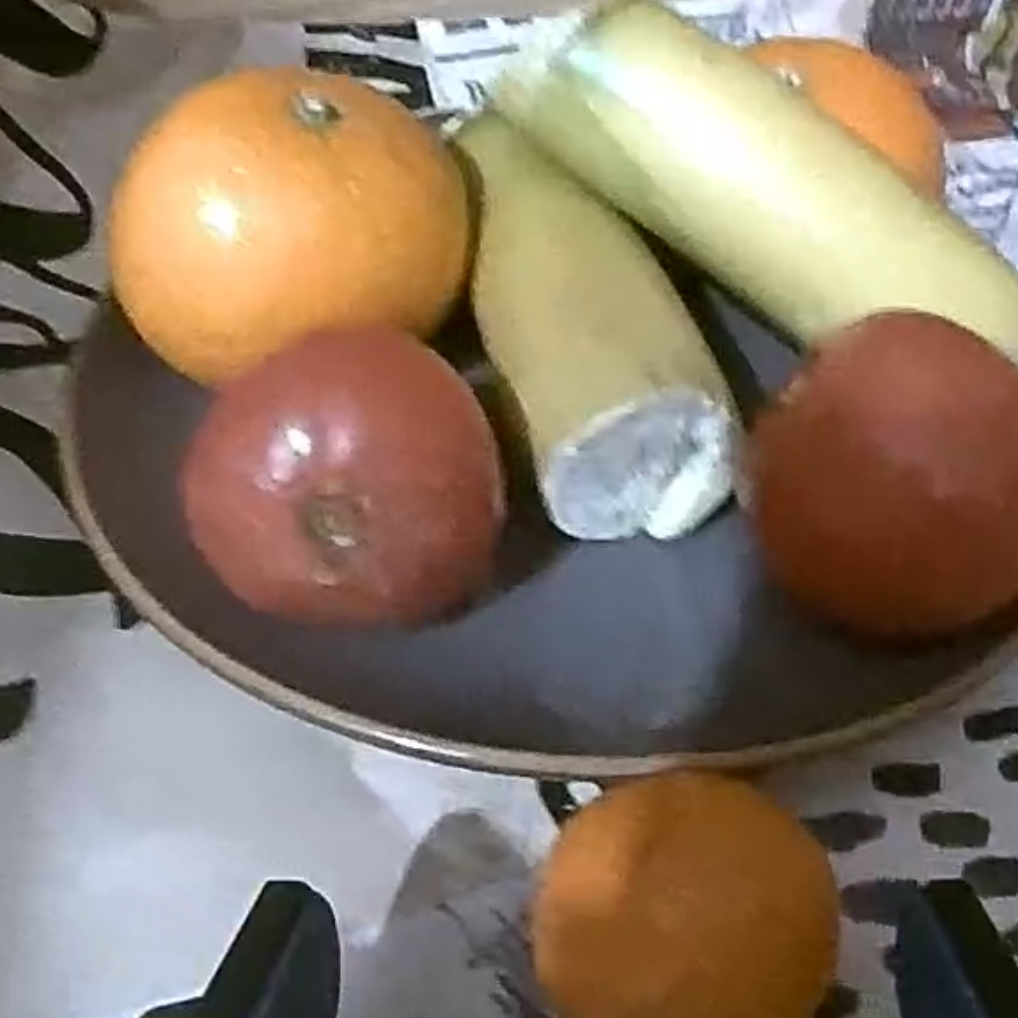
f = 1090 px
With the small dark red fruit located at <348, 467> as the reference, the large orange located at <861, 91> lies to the right in the picture.
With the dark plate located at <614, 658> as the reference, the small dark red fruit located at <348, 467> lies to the left in the picture.
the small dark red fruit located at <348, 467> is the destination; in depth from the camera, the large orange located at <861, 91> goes closer
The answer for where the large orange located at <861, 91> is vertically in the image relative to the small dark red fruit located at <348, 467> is up.
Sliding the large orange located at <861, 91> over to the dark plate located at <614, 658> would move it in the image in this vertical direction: down.
